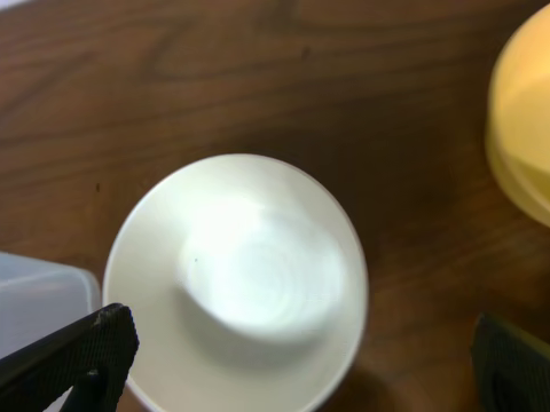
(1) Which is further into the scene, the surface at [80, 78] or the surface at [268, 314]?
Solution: surface at [80, 78]
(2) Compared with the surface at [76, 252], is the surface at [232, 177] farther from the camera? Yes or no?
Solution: No
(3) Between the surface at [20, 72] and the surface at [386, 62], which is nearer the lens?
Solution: surface at [386, 62]
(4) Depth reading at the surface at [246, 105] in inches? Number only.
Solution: 9.2
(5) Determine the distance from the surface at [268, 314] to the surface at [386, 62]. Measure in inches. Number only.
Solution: 6.4
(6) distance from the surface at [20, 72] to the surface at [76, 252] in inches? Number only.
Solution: 6.0
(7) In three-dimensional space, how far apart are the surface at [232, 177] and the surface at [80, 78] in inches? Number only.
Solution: 6.4
